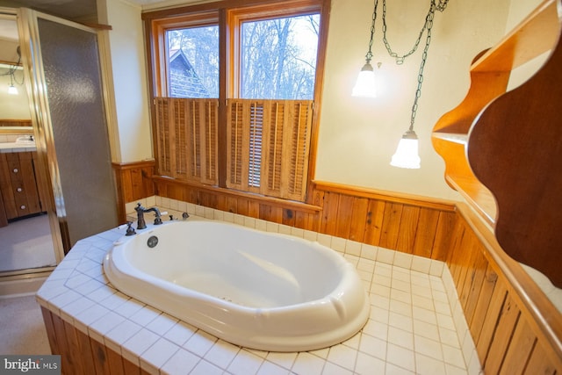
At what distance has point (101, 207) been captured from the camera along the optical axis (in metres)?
2.24

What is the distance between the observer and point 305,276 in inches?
67.8

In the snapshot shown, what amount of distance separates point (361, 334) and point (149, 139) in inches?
91.2

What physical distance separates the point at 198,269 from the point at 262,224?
2.10ft

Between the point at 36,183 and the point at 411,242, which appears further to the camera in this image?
the point at 36,183

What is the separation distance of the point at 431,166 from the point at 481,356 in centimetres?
96

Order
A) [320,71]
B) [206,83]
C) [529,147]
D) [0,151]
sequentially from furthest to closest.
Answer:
[0,151]
[206,83]
[320,71]
[529,147]

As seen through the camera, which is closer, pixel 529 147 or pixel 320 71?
pixel 529 147

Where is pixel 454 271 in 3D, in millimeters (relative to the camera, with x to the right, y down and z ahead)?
(967, 470, 1405)

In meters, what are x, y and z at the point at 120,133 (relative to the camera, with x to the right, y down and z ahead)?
(-1.37, -0.46, 2.15)

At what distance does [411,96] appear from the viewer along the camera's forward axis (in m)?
1.46

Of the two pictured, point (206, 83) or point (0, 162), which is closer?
point (206, 83)

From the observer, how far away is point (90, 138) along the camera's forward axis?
6.82ft

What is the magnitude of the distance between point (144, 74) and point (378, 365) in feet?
8.64

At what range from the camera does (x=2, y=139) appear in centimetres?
305

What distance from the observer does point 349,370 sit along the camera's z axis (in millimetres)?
957

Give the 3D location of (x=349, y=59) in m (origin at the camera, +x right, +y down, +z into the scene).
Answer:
(0.42, -0.79, 1.55)

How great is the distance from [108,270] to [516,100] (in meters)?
1.81

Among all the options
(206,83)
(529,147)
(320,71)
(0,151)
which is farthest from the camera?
(0,151)

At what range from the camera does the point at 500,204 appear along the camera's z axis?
1.73 ft

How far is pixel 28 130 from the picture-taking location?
10.6 feet

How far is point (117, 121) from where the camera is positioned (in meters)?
2.12

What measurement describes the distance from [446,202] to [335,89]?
97 cm
